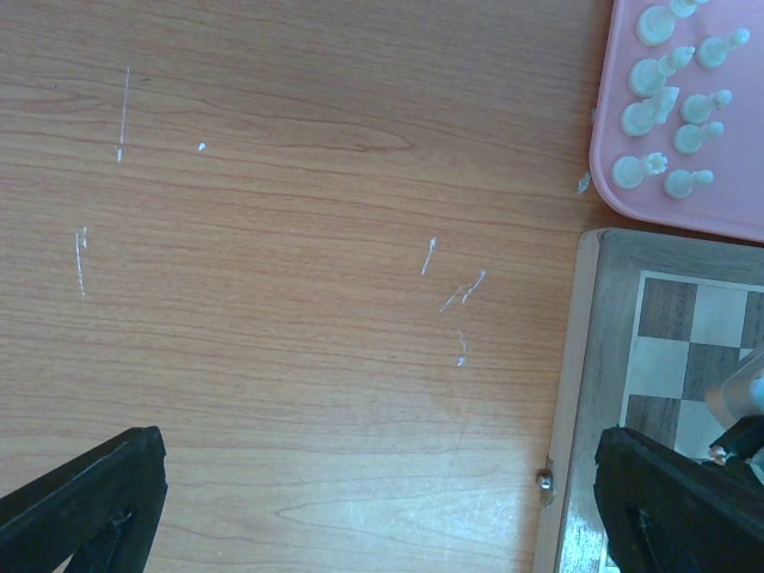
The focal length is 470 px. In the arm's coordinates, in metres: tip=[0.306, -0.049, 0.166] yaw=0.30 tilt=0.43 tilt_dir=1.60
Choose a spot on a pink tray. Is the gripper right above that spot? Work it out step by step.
Pink tray: pixel (725, 208)
Going straight down, the gripper lands at: (346, 349)
Error right in the image: about 0.217 m
Error up in the image: about 0.077 m
Image right, in the arm's axes = (cos(yaw), sin(yaw)) = (cos(0.30), sin(0.30)) = (0.955, 0.296)
Image up, in the arm's axes = (-sin(yaw), cos(yaw)) = (-0.296, 0.955)
Move = error right * image right + error up * image up = 0.217 * (0.955, 0.296) + 0.077 * (-0.296, 0.955) = (0.184, 0.138) m
New position = tip + move = (0.306, -0.049) + (0.184, 0.138) = (0.490, 0.089) m
Length of the move = sqrt(0.184^2 + 0.138^2) = 0.230 m
Lined up (within 0.02 m)? 0.230 >= 0.02, so no
